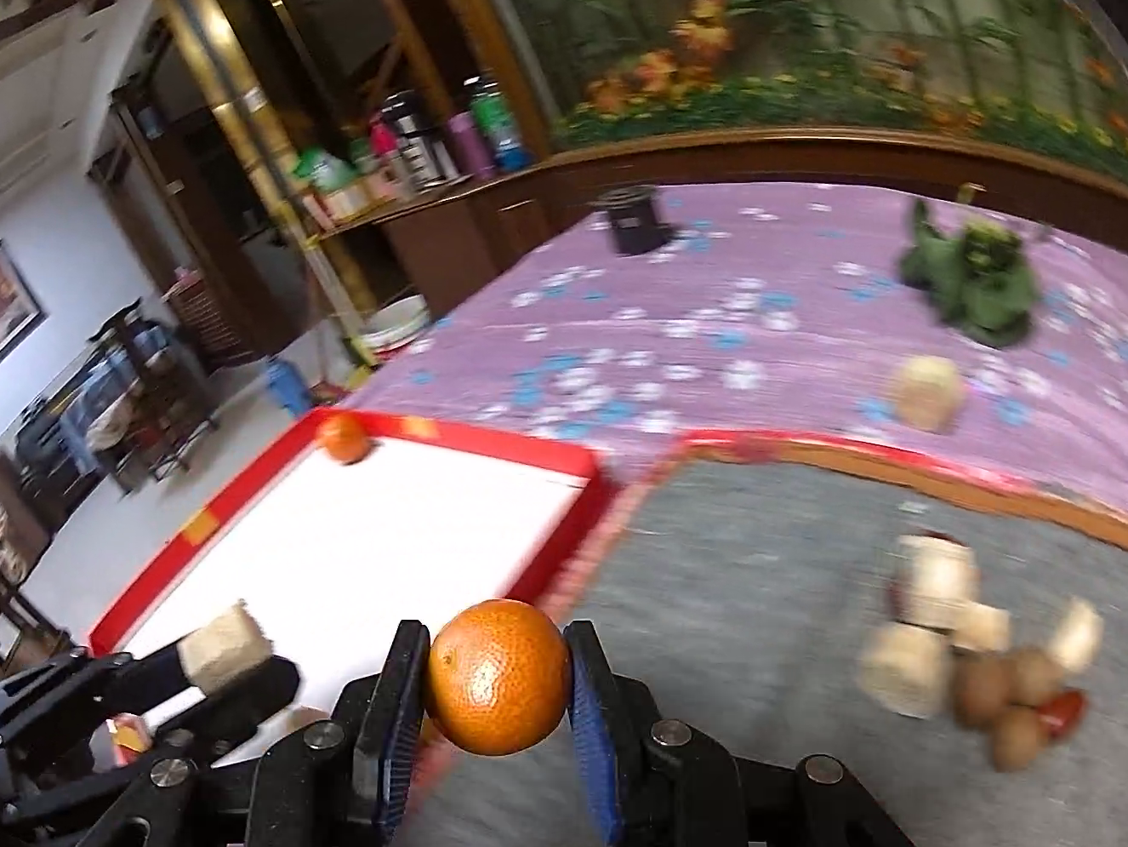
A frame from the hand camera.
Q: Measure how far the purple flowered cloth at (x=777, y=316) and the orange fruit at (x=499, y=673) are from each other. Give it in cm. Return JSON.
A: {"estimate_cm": 33.3}
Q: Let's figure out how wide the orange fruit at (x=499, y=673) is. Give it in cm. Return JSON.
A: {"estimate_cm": 2.8}
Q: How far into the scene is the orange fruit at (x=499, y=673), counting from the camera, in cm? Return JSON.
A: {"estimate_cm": 9.5}
